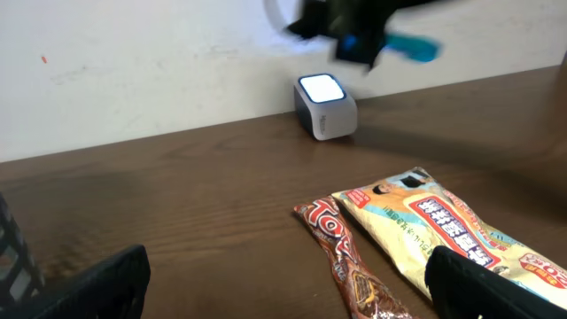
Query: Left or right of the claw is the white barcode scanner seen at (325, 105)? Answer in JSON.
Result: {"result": "right"}
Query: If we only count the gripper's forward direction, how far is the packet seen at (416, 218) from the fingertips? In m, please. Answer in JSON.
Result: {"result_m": 0.158}
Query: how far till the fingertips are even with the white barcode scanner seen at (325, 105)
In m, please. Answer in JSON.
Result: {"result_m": 0.415}
